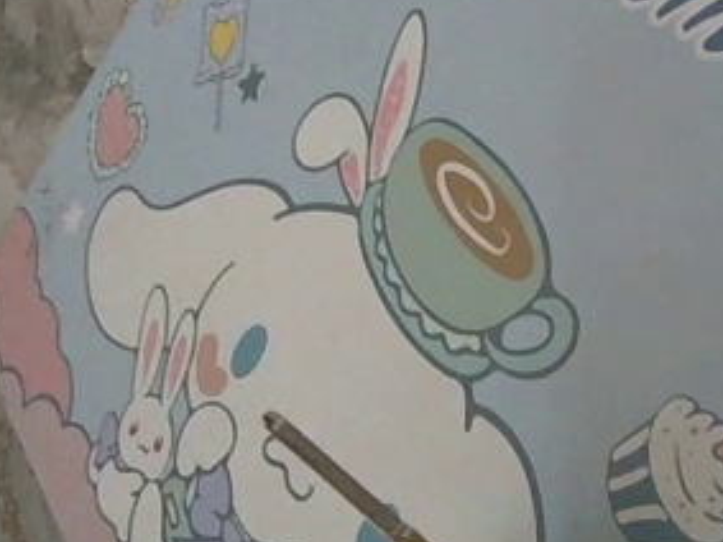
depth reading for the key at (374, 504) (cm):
12
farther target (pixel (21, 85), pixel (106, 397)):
pixel (21, 85)
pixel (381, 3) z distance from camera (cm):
14
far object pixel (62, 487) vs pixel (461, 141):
pixel (62, 487)
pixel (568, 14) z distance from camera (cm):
11
